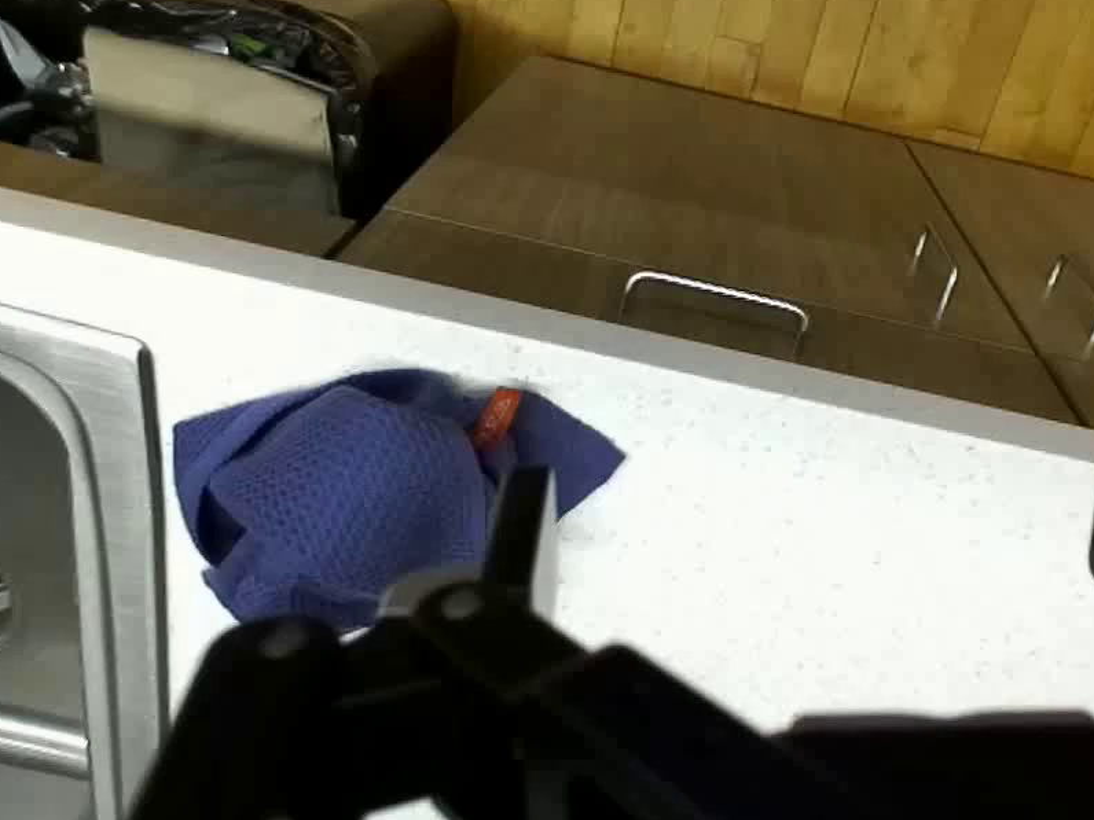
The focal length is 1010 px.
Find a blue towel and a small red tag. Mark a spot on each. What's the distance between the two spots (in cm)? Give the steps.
Blue towel: pixel (338, 492), depth ~ 40.0 cm
Small red tag: pixel (496, 418), depth ~ 44.4 cm
Offset across the image ~ 6.3 cm
Depth offset = 44.4 - 40.0 = 4.4 cm
Distance = sqrt(offset across the image**2 + depth offset**2) = sqrt(6.3**2 + 4.4**2) = 7.7 cm
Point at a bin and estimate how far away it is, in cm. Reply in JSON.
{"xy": [415, 55], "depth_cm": 93.7}
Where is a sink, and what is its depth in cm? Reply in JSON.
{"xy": [127, 519], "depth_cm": 49.7}
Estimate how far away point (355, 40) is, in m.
0.769
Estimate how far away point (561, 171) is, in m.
0.750
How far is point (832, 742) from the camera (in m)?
0.096
